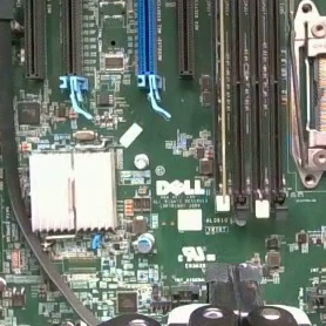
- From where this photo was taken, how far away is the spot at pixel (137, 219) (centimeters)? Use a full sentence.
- From the viewpoint of this photo, the spot at pixel (137, 219) is 26.3 centimeters away.
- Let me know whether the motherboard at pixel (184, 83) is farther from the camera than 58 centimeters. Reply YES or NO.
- NO
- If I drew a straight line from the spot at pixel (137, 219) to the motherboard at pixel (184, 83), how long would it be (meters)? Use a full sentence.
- Measured point to point, the spot at pixel (137, 219) and the motherboard at pixel (184, 83) are 0.080 meters apart.
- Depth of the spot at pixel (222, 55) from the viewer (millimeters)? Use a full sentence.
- The spot at pixel (222, 55) lies at roughly 247 millimeters from the camera.
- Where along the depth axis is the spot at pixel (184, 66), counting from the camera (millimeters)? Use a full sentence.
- From where the picture was taken, the spot at pixel (184, 66) is about 248 millimeters away.
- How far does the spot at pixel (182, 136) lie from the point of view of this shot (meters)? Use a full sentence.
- The range from the camera to the spot at pixel (182, 136) is 0.258 meters.
